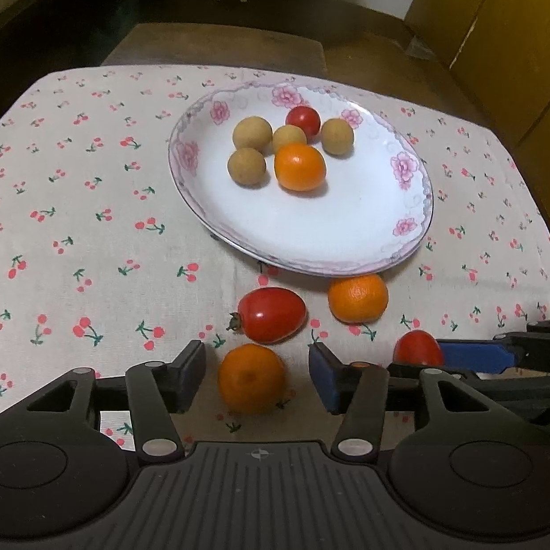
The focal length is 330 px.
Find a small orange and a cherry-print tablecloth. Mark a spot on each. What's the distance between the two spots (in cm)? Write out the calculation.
Small orange: pixel (252, 378), depth ≈ 14.7 cm
Cherry-print tablecloth: pixel (39, 222), depth ≈ 18.8 cm
Difference across the image ≈ 16.8 cm
Depth difference = 18.8 − 14.7 = 4.1 cm
Total distance = √(difference across the image² + depth difference²) = √(16.8² + 4.1²) = 17.3 cm
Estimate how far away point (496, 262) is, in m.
0.237
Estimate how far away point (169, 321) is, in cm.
17.7
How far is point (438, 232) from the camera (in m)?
0.242
